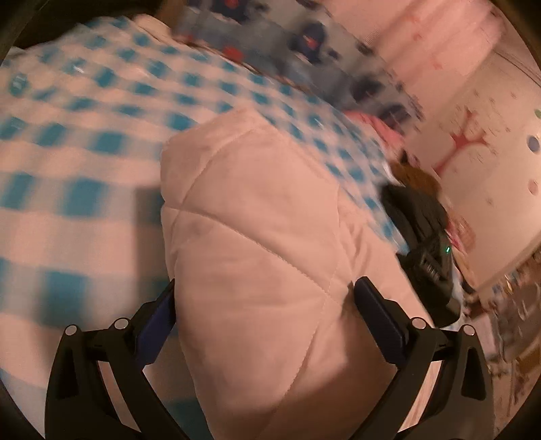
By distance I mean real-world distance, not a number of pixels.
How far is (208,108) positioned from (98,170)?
308 mm

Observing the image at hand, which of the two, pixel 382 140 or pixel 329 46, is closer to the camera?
pixel 329 46

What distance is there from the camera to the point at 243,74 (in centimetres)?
56.4

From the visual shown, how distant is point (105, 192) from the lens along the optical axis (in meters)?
0.166

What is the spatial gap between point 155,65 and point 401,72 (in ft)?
4.191

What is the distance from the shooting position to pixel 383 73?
83.4cm

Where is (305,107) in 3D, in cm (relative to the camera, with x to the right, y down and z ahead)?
(13.8, -42.3, 68.2)

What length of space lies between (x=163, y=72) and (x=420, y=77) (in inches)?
56.22

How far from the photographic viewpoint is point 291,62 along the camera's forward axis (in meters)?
0.726

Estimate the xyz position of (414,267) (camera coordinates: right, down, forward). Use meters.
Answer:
(0.157, 0.049, 0.183)

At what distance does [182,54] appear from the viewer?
0.435 metres

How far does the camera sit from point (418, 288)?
0.624 feet

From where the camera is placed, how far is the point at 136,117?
258mm

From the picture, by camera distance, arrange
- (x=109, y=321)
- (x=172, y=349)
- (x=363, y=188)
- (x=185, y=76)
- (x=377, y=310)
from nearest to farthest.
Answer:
1. (x=377, y=310)
2. (x=109, y=321)
3. (x=172, y=349)
4. (x=185, y=76)
5. (x=363, y=188)

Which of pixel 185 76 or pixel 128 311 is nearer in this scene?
pixel 128 311

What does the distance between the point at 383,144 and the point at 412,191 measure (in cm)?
62.6

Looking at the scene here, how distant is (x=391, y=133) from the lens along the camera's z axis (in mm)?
1178

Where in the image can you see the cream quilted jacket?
(257, 257)
